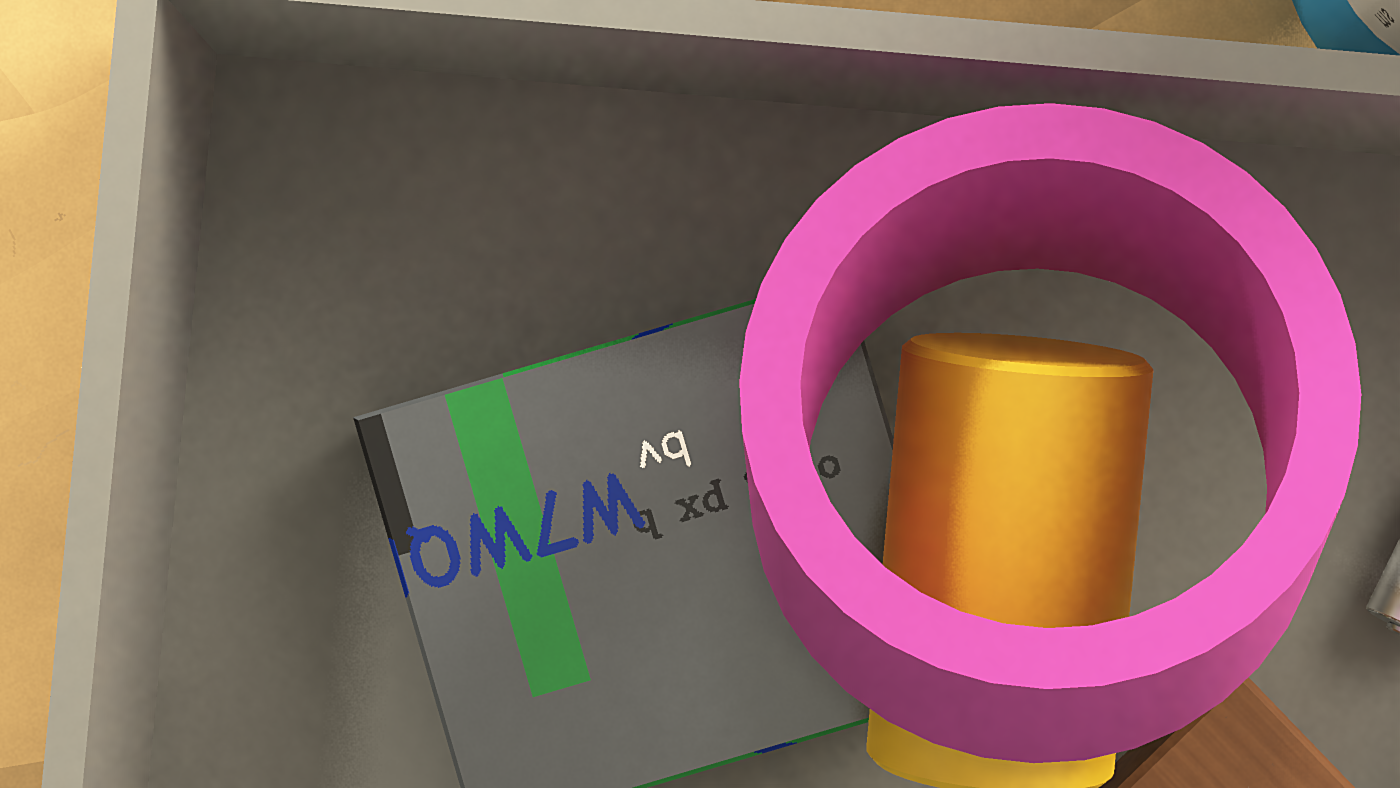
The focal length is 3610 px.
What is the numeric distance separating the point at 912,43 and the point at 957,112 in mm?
66

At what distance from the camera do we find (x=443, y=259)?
658mm

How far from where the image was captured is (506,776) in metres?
0.627

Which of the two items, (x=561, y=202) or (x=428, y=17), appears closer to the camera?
(x=428, y=17)

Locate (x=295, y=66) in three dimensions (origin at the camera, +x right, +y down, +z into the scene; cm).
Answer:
(-7.4, -6.0, 66.0)

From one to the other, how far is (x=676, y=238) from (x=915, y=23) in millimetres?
87

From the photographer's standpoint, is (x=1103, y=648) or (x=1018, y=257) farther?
(x=1018, y=257)

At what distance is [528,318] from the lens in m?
0.658

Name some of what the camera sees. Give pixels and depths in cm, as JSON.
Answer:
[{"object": "cylinder", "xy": [1013, 508], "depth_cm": 58.1}]

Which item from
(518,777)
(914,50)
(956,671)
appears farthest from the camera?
(518,777)

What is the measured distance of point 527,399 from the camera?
2.067 feet

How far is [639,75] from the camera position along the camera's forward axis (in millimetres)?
641

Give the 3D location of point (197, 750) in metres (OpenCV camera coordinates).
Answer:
(-0.091, 0.064, 0.654)

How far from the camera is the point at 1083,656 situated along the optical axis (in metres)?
0.538

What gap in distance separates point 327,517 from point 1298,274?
0.632 feet

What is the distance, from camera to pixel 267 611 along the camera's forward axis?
655 mm

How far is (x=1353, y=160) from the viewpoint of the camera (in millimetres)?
659

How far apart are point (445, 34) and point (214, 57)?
6.4 centimetres
